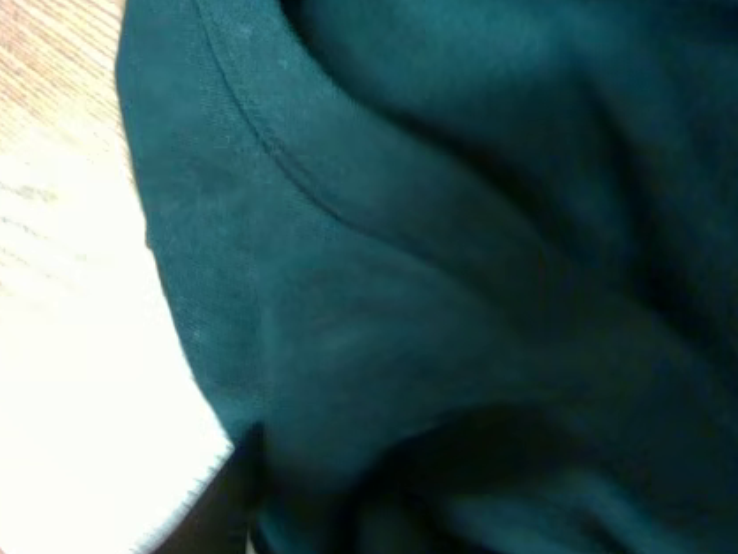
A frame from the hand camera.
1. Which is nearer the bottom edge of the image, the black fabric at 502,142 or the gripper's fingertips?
the gripper's fingertips
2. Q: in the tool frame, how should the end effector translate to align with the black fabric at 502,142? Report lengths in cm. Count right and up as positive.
(5.3, 3.2)
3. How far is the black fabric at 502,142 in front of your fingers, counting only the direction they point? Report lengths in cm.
8.3
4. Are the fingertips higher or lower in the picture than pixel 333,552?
higher
